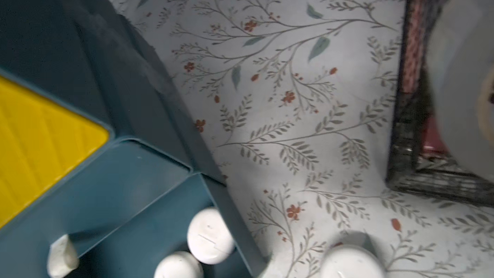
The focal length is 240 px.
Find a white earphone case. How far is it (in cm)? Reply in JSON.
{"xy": [210, 237], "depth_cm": 21.8}
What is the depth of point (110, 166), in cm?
12.4
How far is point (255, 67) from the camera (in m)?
0.274
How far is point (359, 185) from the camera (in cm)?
21.3
